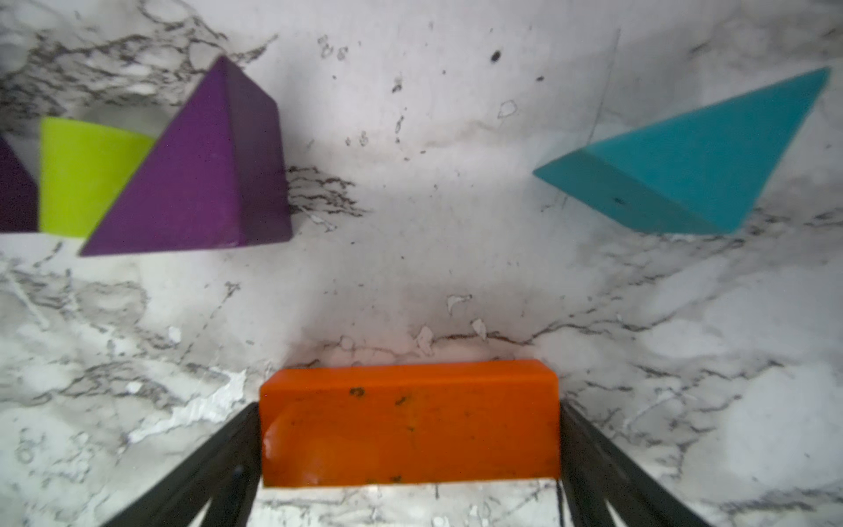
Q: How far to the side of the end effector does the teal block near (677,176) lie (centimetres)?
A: 6.2 centimetres right
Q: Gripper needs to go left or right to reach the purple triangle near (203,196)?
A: left
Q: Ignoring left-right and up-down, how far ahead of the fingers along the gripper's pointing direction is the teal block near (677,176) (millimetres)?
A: 9 millimetres
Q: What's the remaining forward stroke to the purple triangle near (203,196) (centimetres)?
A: 0.6 centimetres
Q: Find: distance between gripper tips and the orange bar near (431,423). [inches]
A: 0.5 inches
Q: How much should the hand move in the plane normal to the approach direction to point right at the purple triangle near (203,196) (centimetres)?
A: 5.0 centimetres left, 6.9 centimetres up
